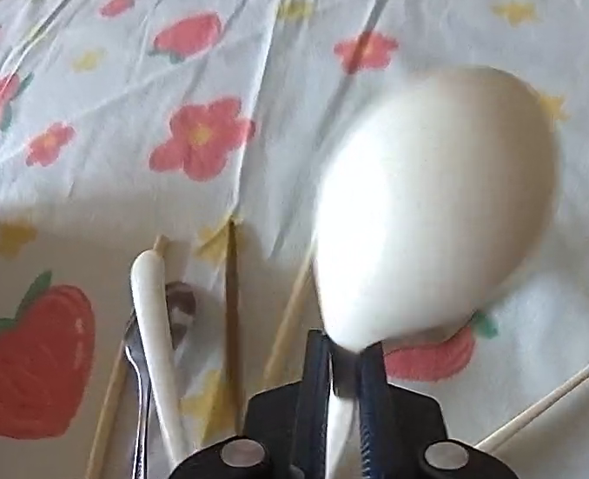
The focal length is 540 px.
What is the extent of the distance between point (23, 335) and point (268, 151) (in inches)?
5.70

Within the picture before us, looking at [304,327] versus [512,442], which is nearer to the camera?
[512,442]

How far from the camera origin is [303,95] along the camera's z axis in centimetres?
26.2

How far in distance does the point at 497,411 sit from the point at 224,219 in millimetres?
136

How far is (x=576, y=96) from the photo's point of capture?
221 millimetres

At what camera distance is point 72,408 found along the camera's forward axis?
199mm

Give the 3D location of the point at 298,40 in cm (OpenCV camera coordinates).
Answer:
(0.1, -11.2, 28.9)

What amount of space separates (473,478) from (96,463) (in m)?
0.161

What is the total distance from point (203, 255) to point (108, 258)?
49 millimetres

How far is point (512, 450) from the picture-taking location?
0.499 ft

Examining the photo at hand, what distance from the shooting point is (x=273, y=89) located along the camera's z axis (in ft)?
0.888

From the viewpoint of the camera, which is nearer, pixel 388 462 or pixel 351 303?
pixel 388 462

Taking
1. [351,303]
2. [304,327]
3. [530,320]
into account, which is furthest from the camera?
[304,327]

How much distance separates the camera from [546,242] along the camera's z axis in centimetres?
18.8

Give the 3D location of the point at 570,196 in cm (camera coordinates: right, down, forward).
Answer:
(11.1, -1.7, 19.5)

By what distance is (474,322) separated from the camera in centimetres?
17.9

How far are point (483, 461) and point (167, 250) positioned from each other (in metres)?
0.179

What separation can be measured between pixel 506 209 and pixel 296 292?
0.127 meters

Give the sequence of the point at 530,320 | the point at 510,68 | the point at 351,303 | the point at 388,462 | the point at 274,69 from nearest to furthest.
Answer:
1. the point at 388,462
2. the point at 351,303
3. the point at 530,320
4. the point at 510,68
5. the point at 274,69

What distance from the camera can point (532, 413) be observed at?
0.514 ft

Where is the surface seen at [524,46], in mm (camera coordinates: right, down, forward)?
(118, -100, 247)

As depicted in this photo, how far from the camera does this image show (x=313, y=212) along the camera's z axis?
0.728 ft

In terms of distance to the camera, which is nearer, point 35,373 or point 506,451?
point 506,451
